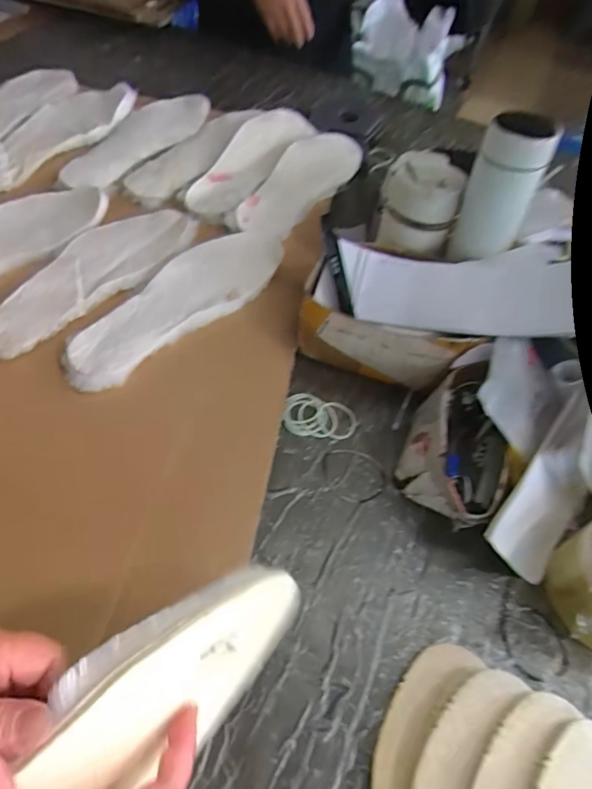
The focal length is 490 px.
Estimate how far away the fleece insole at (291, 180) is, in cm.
71.0
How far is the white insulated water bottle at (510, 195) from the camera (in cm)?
50.9
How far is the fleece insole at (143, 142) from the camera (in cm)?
72.7
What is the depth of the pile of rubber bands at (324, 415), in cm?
52.0
